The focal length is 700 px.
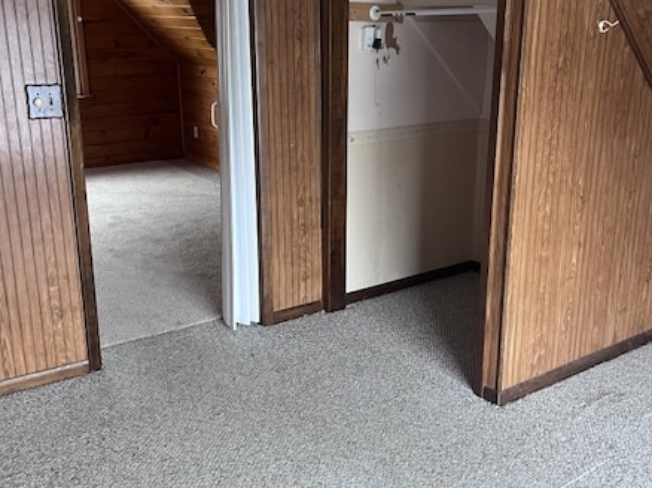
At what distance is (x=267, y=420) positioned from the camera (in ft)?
8.23

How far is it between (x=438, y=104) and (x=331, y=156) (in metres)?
0.76

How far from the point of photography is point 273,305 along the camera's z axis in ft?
10.7

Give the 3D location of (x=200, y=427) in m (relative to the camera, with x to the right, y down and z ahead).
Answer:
(-0.43, 0.64, 2.47)

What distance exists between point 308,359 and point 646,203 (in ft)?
5.05

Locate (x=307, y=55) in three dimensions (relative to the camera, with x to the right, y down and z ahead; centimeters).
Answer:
(-8, -83, 309)

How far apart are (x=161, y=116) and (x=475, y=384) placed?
5.05 metres

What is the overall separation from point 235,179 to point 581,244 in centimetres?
146

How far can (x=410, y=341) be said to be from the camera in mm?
3115

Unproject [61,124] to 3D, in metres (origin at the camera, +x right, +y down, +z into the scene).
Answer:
(-0.96, -0.44, 2.58)

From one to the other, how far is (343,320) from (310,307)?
0.18m

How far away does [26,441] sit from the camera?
2.39 metres

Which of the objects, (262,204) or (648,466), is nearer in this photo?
(648,466)

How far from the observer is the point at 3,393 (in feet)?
8.80

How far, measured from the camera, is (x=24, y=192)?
101 inches

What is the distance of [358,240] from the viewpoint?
3490mm

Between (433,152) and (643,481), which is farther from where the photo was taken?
(433,152)

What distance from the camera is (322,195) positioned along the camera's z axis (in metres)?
3.29

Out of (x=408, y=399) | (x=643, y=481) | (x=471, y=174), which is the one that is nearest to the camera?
(x=643, y=481)

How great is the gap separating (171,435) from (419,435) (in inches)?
33.1

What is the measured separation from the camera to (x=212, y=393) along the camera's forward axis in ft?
8.84

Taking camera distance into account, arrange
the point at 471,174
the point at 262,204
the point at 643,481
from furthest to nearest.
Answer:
the point at 471,174, the point at 262,204, the point at 643,481

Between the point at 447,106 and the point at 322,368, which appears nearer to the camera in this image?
the point at 322,368
